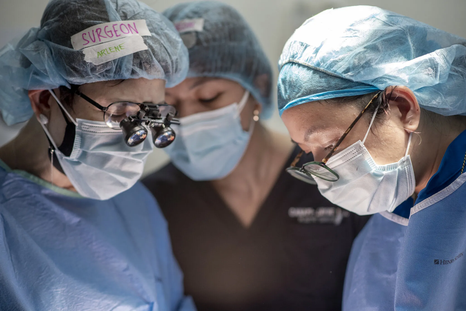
the white tape label on cap at [109, 32] depth value - 77 cm.
length estimate for the white tape label on cap at [109, 32] - 11 cm.
